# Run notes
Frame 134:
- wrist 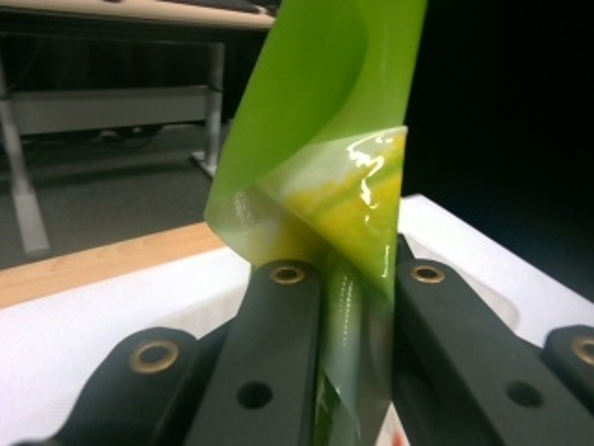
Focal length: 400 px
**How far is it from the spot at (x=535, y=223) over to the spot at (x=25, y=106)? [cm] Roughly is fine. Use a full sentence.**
A string stretched from the spot at (x=535, y=223) to the spot at (x=25, y=106) would measure 154 cm.

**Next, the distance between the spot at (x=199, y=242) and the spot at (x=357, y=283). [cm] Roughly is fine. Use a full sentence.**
The 3D distance between the spot at (x=199, y=242) and the spot at (x=357, y=283) comes to 40 cm.

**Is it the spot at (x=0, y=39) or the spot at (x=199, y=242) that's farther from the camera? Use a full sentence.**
In terms of distance to the camera, between the spot at (x=0, y=39) and the spot at (x=199, y=242) the larger belongs to the spot at (x=0, y=39).

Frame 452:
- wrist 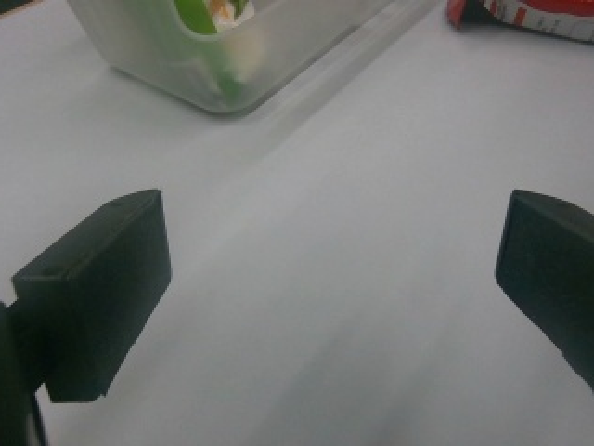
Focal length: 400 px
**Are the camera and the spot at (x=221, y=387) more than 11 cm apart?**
Yes.

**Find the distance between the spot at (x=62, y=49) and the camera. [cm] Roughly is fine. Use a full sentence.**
The range from the camera to the spot at (x=62, y=49) is 31 cm.

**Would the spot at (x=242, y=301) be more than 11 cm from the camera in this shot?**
Yes.

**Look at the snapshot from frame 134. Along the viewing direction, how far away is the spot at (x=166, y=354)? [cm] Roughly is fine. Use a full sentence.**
The camera sees the spot at (x=166, y=354) at a depth of 6 cm.

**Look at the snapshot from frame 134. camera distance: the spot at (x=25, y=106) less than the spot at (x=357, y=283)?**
No.

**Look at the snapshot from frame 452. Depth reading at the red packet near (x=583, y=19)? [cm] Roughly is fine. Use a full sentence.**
From the lens, the red packet near (x=583, y=19) is about 23 cm away.

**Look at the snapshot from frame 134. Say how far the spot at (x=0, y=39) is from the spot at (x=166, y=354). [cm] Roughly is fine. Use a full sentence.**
Going straight from the spot at (x=0, y=39) to the spot at (x=166, y=354) covers 159 cm.

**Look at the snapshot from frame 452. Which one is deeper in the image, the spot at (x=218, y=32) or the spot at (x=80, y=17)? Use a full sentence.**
Of the spot at (x=80, y=17) and the spot at (x=218, y=32), the more distant from the viewpoint is the spot at (x=80, y=17).

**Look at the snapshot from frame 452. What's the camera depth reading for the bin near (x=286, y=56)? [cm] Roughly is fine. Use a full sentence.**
The camera's distance to the bin near (x=286, y=56) comes out to 23 cm.

